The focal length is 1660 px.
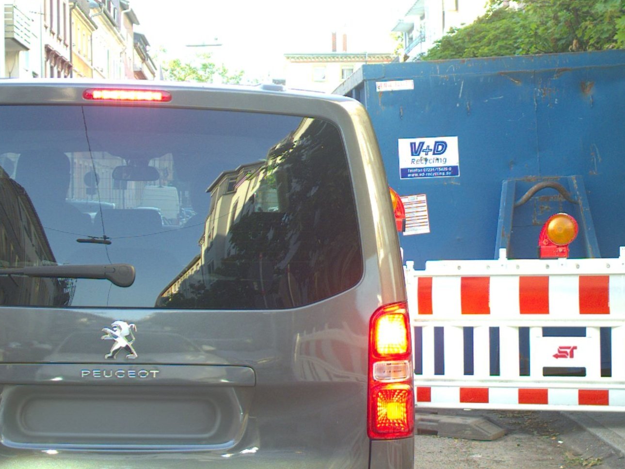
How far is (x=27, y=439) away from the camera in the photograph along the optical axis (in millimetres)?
4763

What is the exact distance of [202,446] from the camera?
484 centimetres

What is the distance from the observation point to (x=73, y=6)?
219ft

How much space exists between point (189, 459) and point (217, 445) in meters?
0.10

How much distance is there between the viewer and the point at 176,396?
15.7ft

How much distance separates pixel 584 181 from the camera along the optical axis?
40.7 ft

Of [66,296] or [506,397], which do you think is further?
[506,397]

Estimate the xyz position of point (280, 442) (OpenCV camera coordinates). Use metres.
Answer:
(-0.09, 0.60, 4.84)

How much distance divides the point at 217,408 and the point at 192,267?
42 centimetres

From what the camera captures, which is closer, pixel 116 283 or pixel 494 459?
pixel 116 283

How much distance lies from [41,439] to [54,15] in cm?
5624

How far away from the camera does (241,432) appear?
4876 millimetres

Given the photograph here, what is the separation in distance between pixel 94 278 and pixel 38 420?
0.44 meters

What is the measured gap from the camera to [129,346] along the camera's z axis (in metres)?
4.61

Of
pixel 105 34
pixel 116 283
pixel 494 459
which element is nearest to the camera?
pixel 116 283

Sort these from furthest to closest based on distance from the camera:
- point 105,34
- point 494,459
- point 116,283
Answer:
point 105,34 > point 494,459 > point 116,283

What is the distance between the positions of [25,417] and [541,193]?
7.96 meters

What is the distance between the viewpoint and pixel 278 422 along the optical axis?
15.9 feet

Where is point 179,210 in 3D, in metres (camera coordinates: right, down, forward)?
(-0.38, -0.07, 4.79)

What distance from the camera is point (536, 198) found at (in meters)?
12.3

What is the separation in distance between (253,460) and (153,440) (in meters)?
0.30

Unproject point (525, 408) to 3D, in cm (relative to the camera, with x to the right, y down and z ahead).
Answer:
(139, 113, 1084)

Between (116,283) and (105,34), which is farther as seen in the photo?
(105,34)
